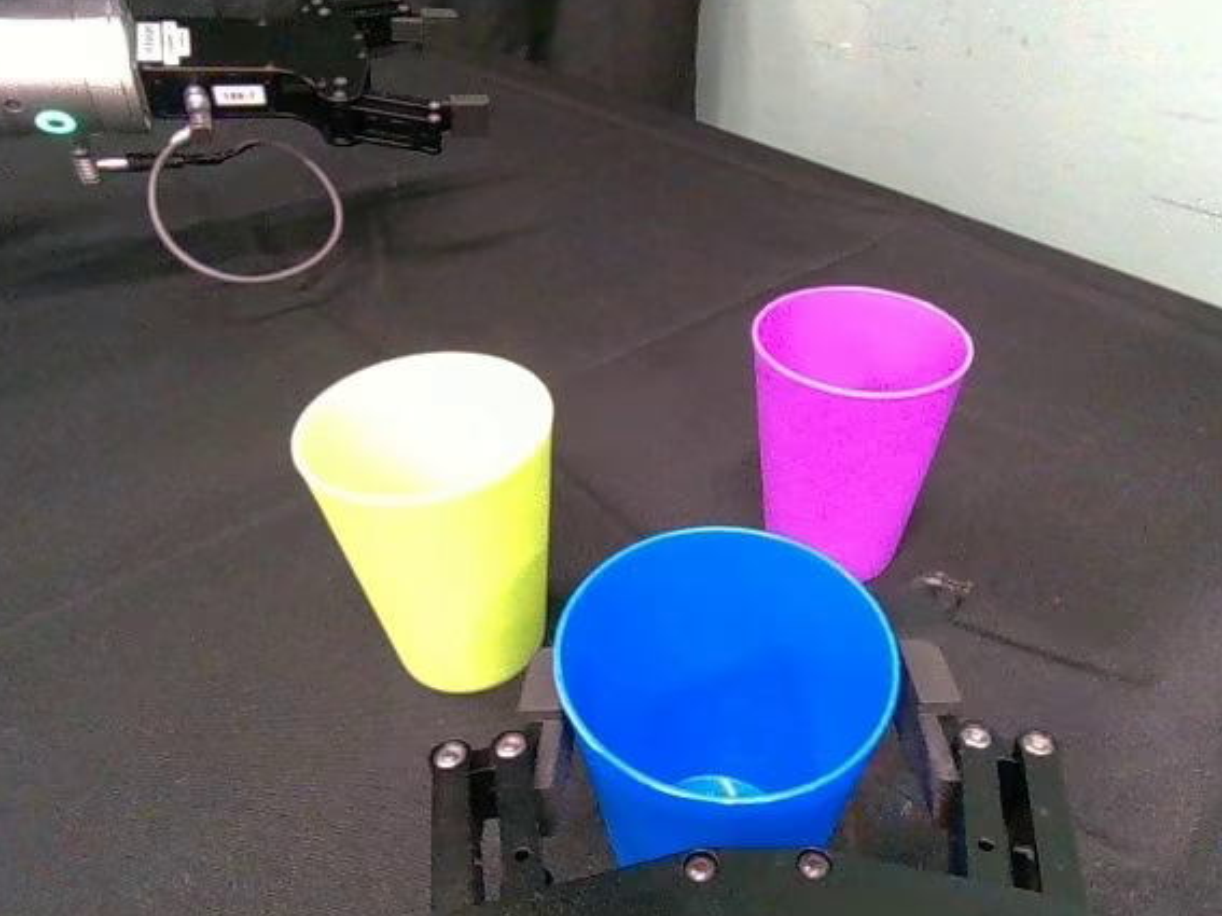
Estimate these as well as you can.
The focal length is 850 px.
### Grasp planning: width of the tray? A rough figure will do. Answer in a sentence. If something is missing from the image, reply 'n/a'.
n/a

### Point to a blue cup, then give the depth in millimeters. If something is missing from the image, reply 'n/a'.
(729, 675), 195 mm

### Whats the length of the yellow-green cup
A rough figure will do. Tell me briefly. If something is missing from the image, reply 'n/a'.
Best guess, 94 mm.

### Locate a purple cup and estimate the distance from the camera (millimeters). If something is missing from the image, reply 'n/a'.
(854, 427), 228 mm

